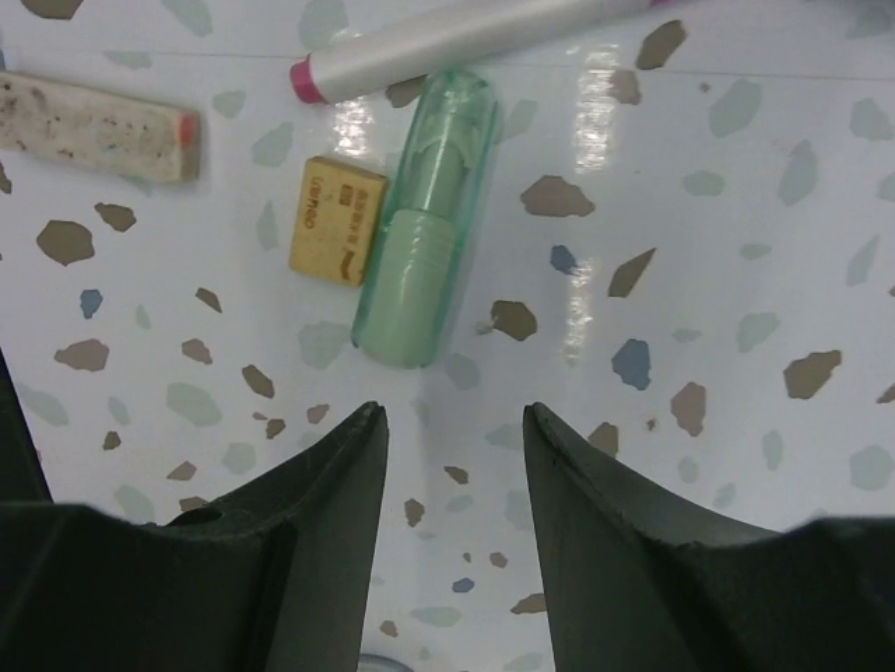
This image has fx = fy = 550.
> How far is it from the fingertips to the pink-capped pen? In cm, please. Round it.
10
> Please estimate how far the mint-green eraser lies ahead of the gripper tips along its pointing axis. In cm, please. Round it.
4
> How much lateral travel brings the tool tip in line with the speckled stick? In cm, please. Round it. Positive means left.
10
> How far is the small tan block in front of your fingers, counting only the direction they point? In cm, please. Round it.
4
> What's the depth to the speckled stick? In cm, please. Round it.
15
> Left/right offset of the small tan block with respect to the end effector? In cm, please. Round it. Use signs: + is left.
3
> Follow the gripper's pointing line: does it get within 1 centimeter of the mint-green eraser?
No
